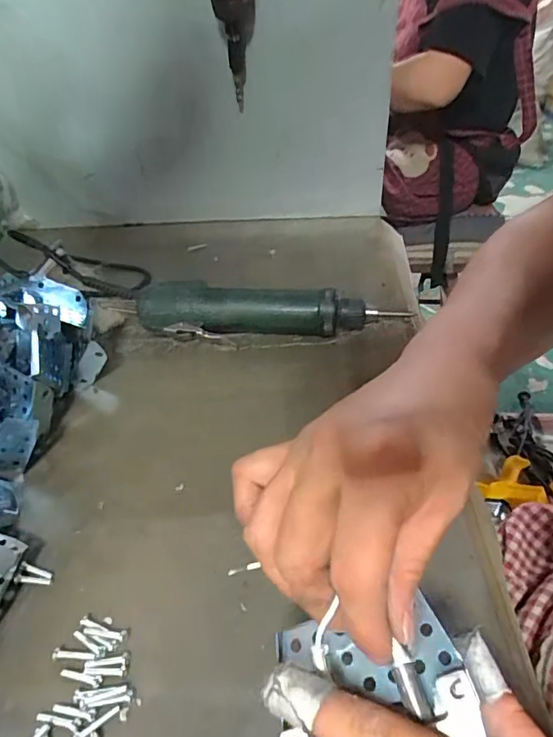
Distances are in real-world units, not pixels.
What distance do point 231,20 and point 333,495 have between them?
0.529 m

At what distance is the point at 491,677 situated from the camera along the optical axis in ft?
0.581

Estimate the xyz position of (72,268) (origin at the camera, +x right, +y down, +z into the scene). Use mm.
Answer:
(-197, -97, 487)

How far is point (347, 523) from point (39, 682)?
20.3cm

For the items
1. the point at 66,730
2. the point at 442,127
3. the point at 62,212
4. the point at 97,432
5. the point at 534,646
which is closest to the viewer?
the point at 66,730

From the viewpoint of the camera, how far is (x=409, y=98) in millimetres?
817

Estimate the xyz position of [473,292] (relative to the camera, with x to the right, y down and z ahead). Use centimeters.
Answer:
(10.8, -4.2, 27.5)

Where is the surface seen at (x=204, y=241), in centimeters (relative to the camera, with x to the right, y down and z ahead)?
(-8.8, -15.6, 61.9)

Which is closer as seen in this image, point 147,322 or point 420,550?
point 420,550

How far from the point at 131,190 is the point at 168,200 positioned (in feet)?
0.150

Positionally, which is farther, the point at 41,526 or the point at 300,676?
the point at 41,526

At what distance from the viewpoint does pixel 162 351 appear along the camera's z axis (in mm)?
463

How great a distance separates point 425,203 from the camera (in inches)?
41.69

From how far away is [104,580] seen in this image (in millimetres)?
301

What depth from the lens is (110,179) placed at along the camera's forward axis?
61.1 centimetres

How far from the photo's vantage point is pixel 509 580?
372mm

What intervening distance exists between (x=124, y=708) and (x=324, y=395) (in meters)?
0.239

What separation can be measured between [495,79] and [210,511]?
36.60 inches

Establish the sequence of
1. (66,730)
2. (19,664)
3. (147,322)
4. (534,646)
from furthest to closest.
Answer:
(147,322) → (534,646) → (19,664) → (66,730)

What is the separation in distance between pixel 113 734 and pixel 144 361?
0.930 feet

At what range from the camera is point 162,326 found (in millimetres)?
464

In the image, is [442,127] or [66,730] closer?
[66,730]

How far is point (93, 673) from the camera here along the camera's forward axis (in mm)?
259
